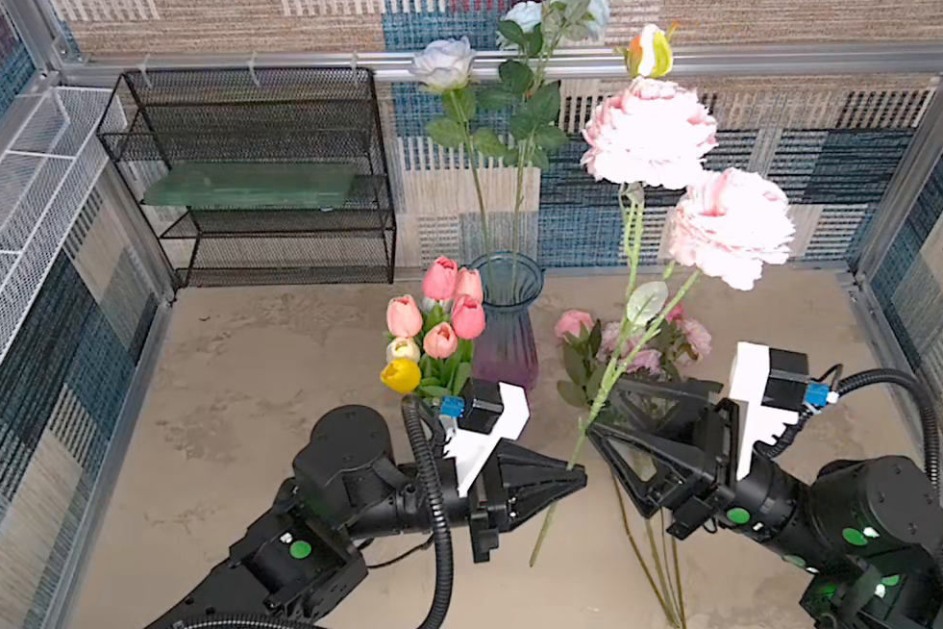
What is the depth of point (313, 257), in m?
1.249
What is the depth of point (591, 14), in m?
0.839
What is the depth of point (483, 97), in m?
0.900
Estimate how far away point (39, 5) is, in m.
0.885
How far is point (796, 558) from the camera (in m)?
0.534
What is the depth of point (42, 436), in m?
0.926
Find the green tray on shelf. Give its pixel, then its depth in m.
(215, 184), 0.994 m
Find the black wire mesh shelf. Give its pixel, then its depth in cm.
(242, 173), 107.8 cm
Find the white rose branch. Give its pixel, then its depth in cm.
(507, 103), 89.8 cm
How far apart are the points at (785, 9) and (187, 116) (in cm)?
82.1
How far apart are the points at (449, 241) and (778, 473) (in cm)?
79.2
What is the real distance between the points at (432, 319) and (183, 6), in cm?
52.5
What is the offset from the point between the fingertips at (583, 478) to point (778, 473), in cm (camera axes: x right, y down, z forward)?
13.2, -1.8, -7.9
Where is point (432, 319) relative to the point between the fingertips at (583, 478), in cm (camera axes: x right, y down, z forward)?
-14.0, -13.8, 15.3
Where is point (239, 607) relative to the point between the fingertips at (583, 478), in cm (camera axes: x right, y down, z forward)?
-25.2, 6.9, -10.8
